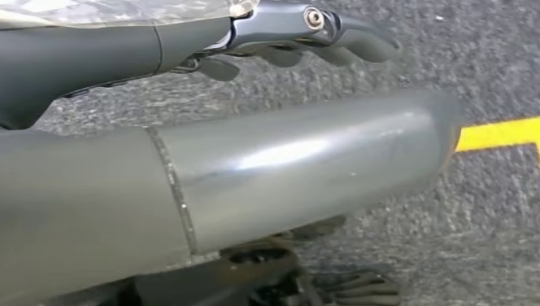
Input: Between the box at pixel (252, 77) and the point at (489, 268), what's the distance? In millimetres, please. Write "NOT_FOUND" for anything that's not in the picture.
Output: NOT_FOUND
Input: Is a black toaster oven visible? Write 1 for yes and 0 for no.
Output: 0
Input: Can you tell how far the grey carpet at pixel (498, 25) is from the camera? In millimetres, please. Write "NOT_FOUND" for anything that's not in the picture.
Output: 344 mm.
